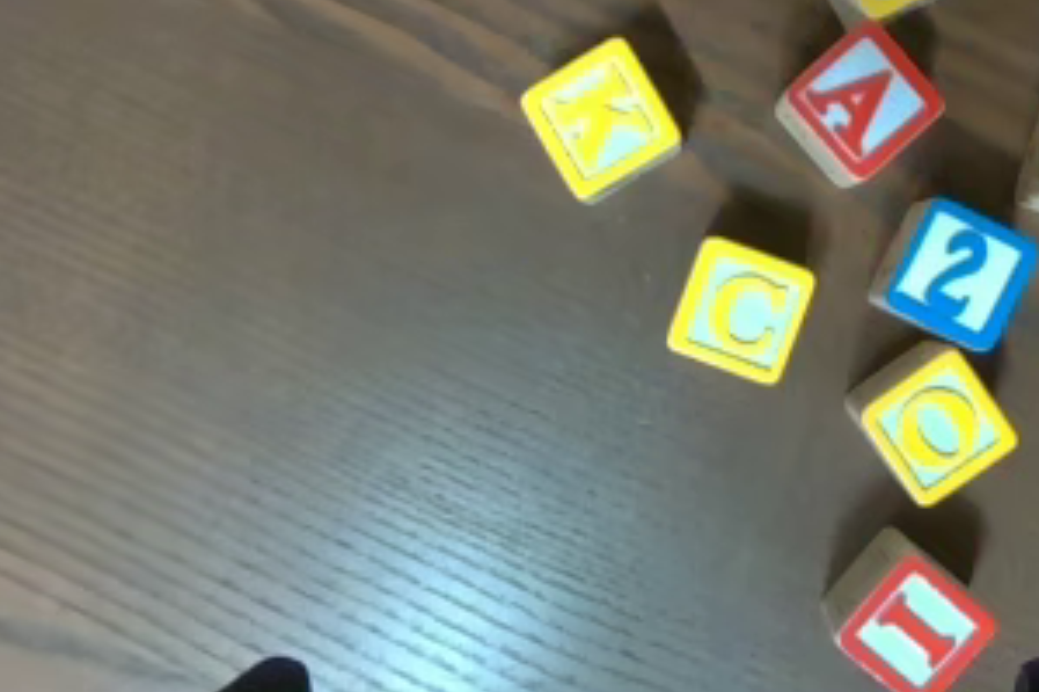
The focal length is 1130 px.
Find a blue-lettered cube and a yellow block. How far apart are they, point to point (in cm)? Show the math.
Blue-lettered cube: pixel (960, 262), depth ≈ 27.6 cm
Yellow block: pixel (595, 113), depth ≈ 27.6 cm
Difference across the image ≈ 9.6 cm
Depth difference = 27.6 - 27.6 = 0.0 cm
Distance = sqrt(difference across the image^2 + depth difference^2) = sqrt(9.6^2 + 0.0^2) = 9.6 cm
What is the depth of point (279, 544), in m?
0.316
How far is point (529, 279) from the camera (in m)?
0.309
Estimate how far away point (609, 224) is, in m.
0.308
